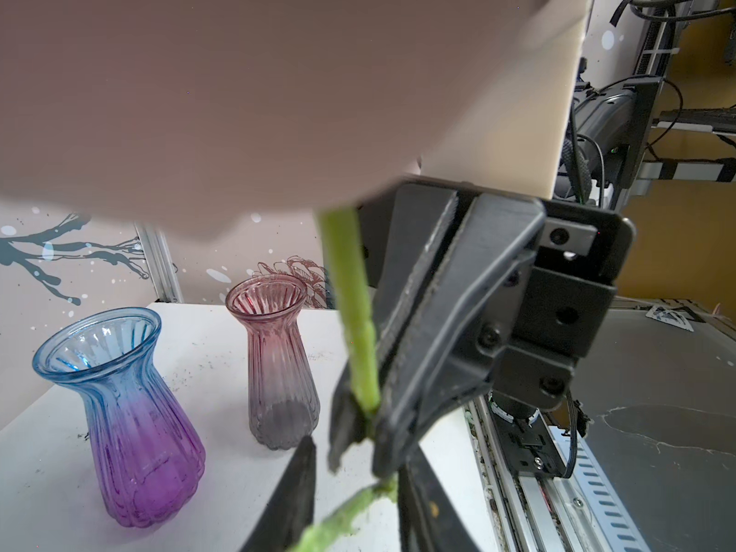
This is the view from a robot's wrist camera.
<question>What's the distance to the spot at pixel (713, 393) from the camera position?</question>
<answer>The scene depth at the spot at pixel (713, 393) is 540 millimetres.</answer>
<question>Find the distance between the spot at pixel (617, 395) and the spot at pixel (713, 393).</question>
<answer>The direct distance between the spot at pixel (617, 395) and the spot at pixel (713, 393) works out to 159 millimetres.</answer>
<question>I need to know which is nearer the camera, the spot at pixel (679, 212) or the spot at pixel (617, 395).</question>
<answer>Looking at the spot at pixel (679, 212) and the spot at pixel (617, 395), the camera sits closer to the spot at pixel (617, 395).</answer>
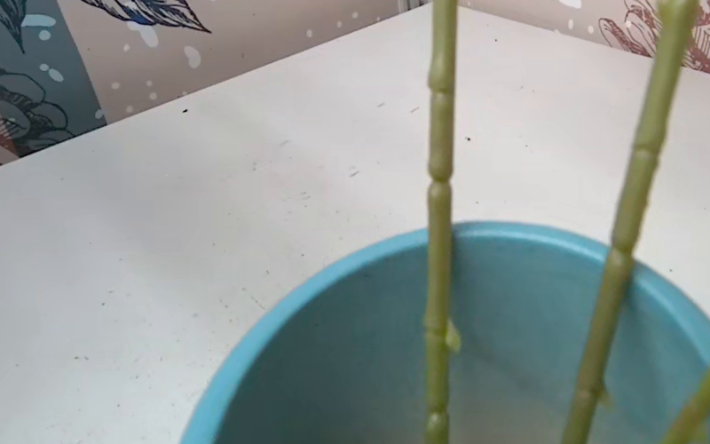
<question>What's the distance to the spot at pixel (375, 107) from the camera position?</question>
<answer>The scene depth at the spot at pixel (375, 107) is 627 millimetres.</answer>
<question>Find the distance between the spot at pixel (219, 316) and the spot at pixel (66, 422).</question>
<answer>The direct distance between the spot at pixel (219, 316) and the spot at pixel (66, 422) works out to 91 millimetres.</answer>
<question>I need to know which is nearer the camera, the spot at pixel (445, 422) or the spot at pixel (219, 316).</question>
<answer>Looking at the spot at pixel (445, 422) and the spot at pixel (219, 316), the camera sits closer to the spot at pixel (445, 422).</answer>
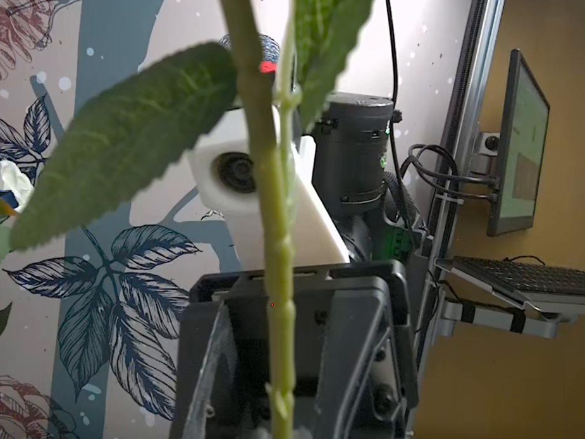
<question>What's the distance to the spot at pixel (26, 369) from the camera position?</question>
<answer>The scene depth at the spot at pixel (26, 369) is 661 millimetres.</answer>
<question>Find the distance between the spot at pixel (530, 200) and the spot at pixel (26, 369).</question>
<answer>The direct distance between the spot at pixel (530, 200) and the spot at pixel (26, 369) works out to 893 millimetres.</answer>
